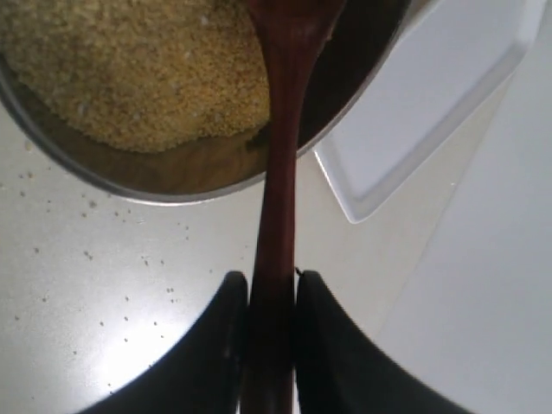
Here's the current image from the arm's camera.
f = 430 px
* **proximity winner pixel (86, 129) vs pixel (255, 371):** pixel (255, 371)
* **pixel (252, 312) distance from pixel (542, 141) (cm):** 50.8
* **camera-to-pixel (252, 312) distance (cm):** 10.3
